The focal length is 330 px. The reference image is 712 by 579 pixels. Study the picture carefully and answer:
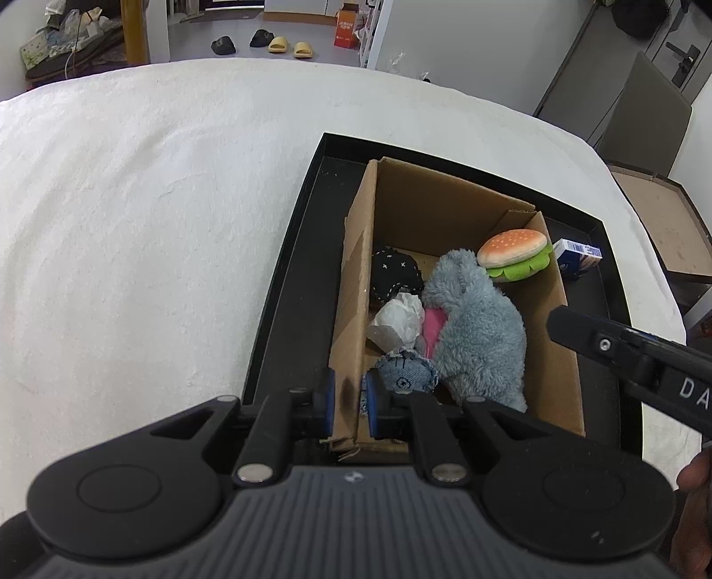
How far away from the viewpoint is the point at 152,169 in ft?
0.997

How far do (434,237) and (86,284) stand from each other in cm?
30.9

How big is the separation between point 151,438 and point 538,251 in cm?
22.0

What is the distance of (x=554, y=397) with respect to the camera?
0.560ft

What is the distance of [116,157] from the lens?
306 millimetres

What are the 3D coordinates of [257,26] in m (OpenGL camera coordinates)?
(-0.612, 1.752, -1.562)

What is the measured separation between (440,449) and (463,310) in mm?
133

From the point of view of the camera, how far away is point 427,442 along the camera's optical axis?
7.1 cm

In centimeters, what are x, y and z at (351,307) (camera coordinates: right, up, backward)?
(0.0, -0.5, -16.6)

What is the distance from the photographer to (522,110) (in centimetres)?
129.6

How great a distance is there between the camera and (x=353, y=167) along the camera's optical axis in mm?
335

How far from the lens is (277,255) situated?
0.886 ft

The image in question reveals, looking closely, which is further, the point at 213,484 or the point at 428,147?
the point at 428,147

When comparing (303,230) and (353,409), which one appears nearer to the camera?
(353,409)

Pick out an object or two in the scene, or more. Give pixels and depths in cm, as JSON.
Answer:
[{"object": "cardboard box", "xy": [356, 285], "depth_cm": 16.1}]

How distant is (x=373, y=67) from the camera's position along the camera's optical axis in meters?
1.195

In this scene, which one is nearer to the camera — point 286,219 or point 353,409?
point 353,409

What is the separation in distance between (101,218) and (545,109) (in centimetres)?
174.9
